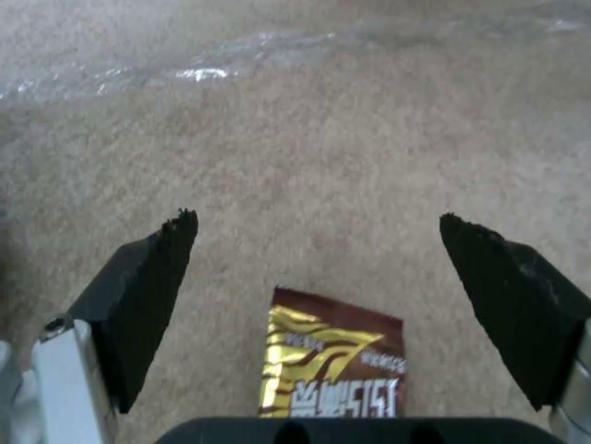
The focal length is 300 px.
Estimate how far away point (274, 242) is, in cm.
21.5
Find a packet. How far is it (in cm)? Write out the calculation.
Pixel: (335, 362)
Opposite edges: (265, 351), (406, 365)
Size in the image = √((406 - 265)² + (365 - 351)²) = 142 px
Actual size ≈ 7.7 cm
Distance from the camera = focal length · actual size / size in the image = 300 · 7.7 / 142 = 16.3 cm
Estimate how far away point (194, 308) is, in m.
0.196
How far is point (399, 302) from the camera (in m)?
0.192
